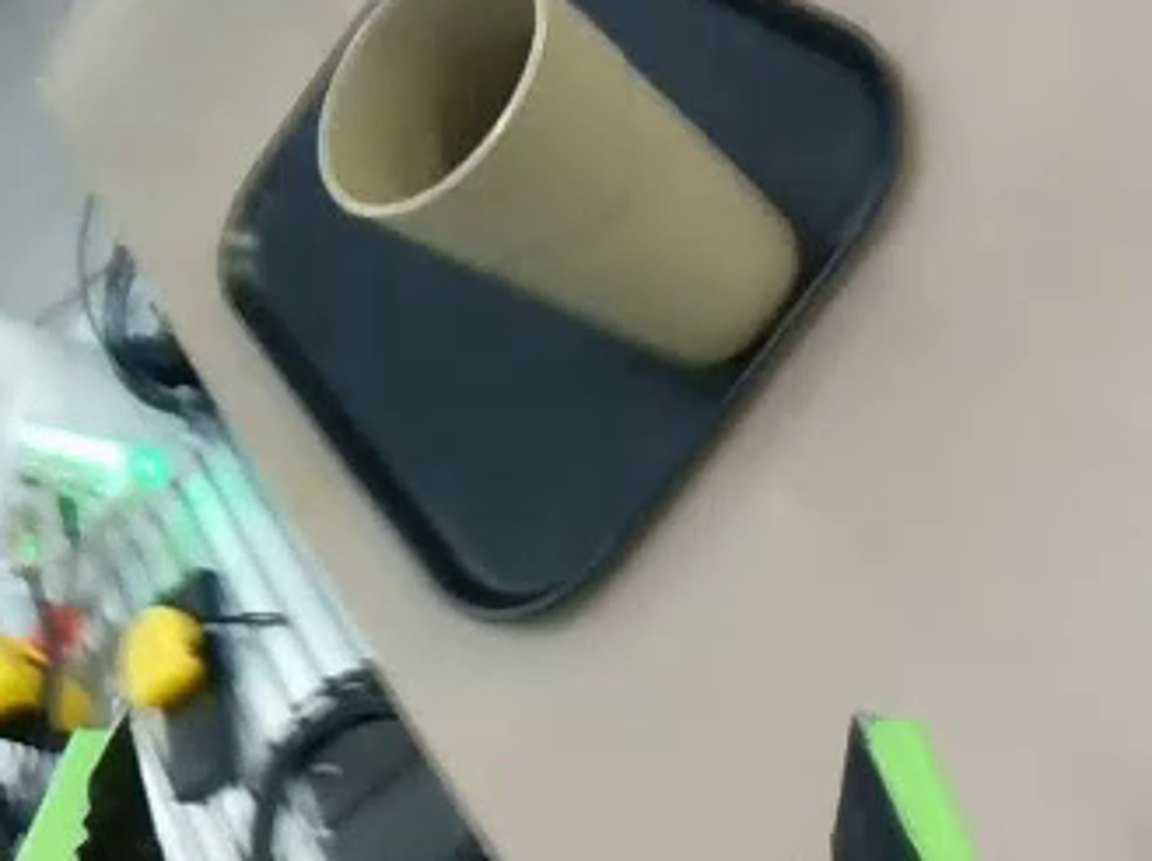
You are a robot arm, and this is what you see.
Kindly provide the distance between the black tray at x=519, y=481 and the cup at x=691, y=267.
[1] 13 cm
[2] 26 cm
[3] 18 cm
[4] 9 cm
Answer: [1] 13 cm
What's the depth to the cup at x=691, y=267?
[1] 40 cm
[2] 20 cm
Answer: [1] 40 cm
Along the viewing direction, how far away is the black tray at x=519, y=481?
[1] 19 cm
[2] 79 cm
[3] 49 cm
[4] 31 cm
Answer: [3] 49 cm
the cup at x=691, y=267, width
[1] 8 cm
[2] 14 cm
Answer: [1] 8 cm
